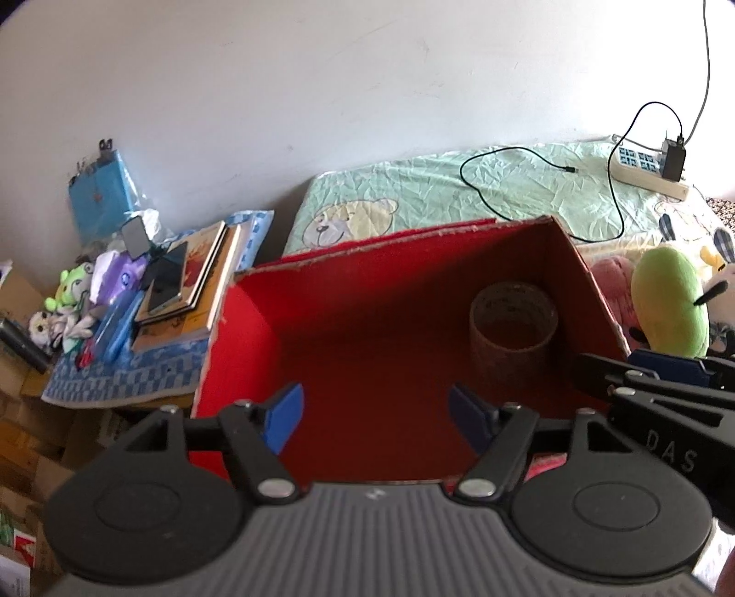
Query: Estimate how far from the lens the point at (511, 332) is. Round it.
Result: It's roughly 0.33 meters from the lens.
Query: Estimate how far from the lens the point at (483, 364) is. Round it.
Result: It's roughly 0.30 meters from the lens.
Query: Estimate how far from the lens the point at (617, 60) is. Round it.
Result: It's roughly 0.39 meters from the lens.
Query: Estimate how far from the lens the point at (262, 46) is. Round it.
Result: It's roughly 0.50 meters from the lens.
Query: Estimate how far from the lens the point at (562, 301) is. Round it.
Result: It's roughly 0.27 meters from the lens.
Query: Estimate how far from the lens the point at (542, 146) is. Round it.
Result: It's roughly 0.56 meters from the lens.
